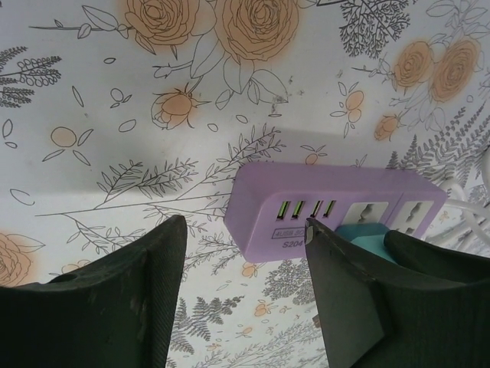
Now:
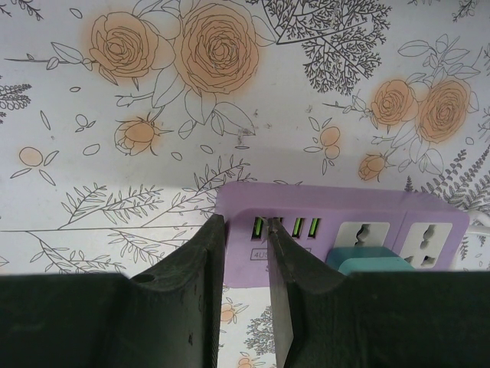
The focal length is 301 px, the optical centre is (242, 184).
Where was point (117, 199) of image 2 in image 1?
[153, 175]
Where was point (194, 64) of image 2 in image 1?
[234, 28]
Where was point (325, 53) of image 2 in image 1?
[360, 14]
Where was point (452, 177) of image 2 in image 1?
[450, 133]
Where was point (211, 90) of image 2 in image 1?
[250, 57]
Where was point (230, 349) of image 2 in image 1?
[249, 299]
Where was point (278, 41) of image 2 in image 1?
[318, 2]
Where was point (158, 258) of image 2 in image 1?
[190, 227]
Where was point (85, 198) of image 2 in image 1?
[121, 176]
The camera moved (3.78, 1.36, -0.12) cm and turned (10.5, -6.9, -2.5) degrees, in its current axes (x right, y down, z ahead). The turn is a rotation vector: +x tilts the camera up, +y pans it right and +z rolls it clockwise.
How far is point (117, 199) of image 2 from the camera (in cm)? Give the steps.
In image 1: (153, 175)
Lens distortion: small
Corrected for the turn = (153, 175) rotated by (-10.5, 6.9, 2.5) degrees = (190, 227)
Parallax in x = 190 - 117 = 73 px
Pixels from centre = 190 - 242 = -52 px
Depth = (focal length * move right - pixels from centre * move ahead) / parallax = (301 * 3.78 - (-52) * (-0.12)) / 73 = (1137.78 - 6.24) / 73 = 1131.54 / 73 = 15.5 cm
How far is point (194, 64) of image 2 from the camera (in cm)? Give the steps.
In image 1: (234, 28)
Lens distortion: small
Corrected for the turn = (234, 28) rotated by (-10.5, 6.9, 2.5) degrees = (275, 93)
Parallax in x = 275 - 194 = 81 px
Pixels from centre = 275 - 242 = 33 px
Depth = (focal length * move right - pixels from centre * move ahead) / parallax = (301 * 3.78 - 33 * (-0.12)) / 81 = (1137.78 - (-3.96)) / 81 = 1141.74 / 81 = 14.1 cm
